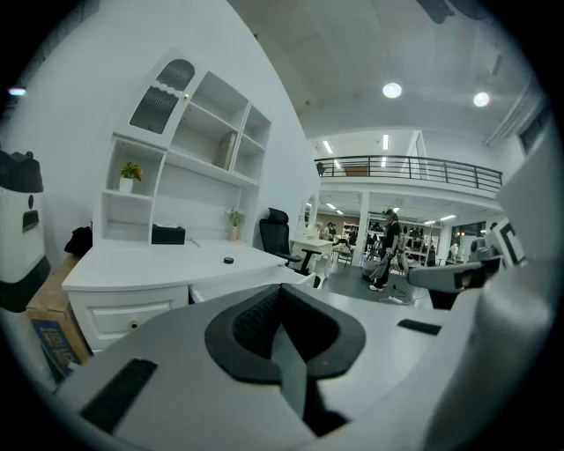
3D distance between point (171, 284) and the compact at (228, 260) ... 1.0 feet
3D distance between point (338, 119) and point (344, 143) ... 3.0 feet
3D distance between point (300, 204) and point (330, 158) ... 11.0 feet
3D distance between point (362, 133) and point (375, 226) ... 10.4 feet
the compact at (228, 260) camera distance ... 2.0 feet
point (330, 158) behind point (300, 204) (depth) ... 7.3 feet
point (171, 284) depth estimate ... 1.0 feet
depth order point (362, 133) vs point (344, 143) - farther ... Point (344, 143)
